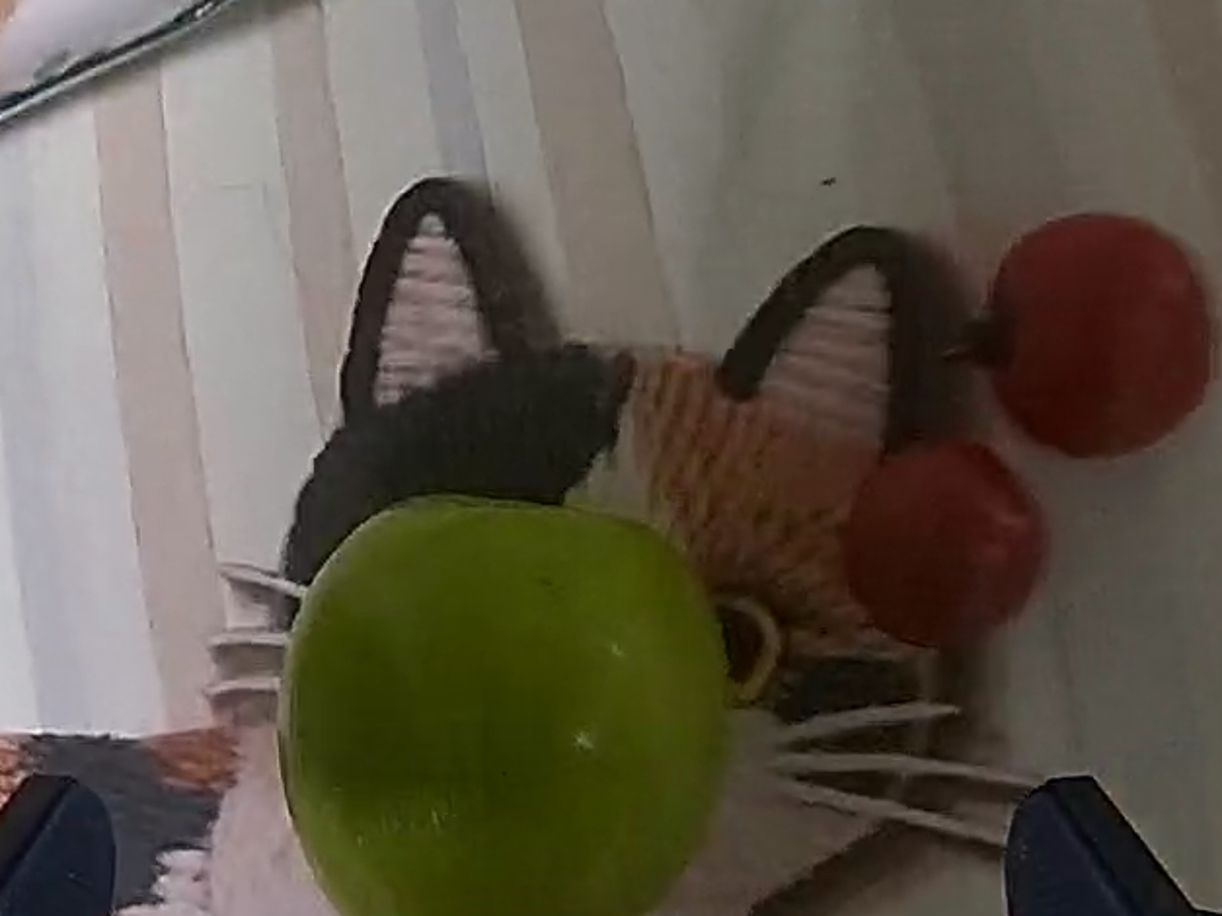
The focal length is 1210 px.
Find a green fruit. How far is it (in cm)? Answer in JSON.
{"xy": [503, 685], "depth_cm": 12.6}
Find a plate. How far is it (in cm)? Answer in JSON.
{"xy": [16, 8], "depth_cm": 20.6}
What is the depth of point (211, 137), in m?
0.199
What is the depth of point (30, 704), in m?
0.201
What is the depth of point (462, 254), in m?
0.184
